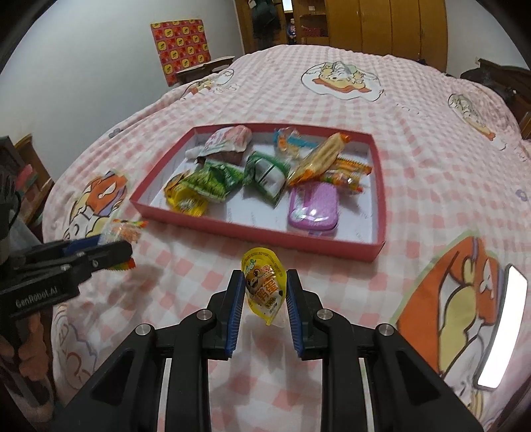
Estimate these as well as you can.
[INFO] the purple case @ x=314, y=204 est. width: 4.6cm
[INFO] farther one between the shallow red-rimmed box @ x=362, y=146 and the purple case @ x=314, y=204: The shallow red-rimmed box
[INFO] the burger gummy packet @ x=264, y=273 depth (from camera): 11.4cm
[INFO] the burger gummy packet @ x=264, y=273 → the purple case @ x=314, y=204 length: 9.7cm
